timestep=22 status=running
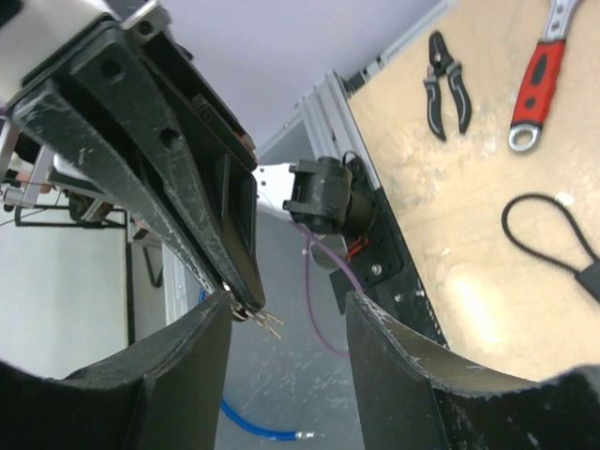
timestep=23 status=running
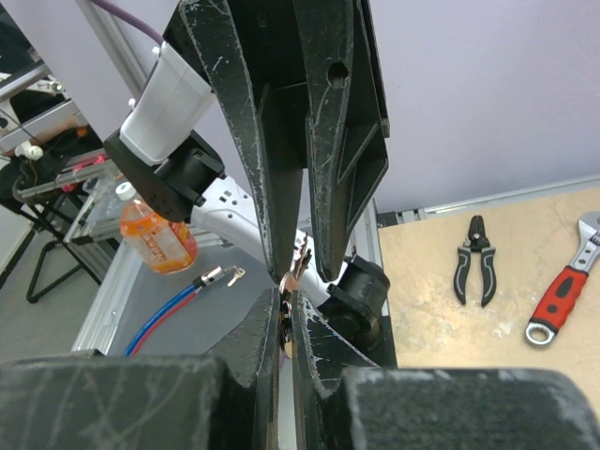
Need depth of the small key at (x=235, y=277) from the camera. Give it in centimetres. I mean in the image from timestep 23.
Relative to the camera, the small key at (x=235, y=277) sits at a depth of 75.4 centimeters.
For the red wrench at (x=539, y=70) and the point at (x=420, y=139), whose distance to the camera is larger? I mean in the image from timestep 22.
Out of the red wrench at (x=539, y=70) and the point at (x=420, y=139), the one further from the camera is the point at (x=420, y=139).
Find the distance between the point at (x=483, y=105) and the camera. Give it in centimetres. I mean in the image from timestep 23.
The camera's distance to the point at (x=483, y=105) comes out to 65.3 centimeters.
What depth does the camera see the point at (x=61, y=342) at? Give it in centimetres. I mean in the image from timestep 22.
Along the camera's viewing axis, the point at (x=61, y=342) is 239.0 centimeters out.
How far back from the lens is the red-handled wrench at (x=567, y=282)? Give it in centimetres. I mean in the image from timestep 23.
Seen from the camera, the red-handled wrench at (x=567, y=282) lies at a depth of 54.9 centimeters.
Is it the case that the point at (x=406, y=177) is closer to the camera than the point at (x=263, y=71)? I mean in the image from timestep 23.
No
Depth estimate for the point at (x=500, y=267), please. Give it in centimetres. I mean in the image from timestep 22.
The z-distance from the camera to the point at (x=500, y=267) is 45.7 centimeters.
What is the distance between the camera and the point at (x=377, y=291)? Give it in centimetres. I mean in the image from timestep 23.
The range from the camera to the point at (x=377, y=291) is 49.9 centimeters.
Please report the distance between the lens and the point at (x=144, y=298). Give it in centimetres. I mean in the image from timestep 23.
From the lens, the point at (x=144, y=298) is about 78.6 centimeters away.
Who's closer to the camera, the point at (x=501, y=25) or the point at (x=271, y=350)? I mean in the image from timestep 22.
Between the point at (x=501, y=25) and the point at (x=271, y=350), the one closer to the camera is the point at (x=501, y=25).
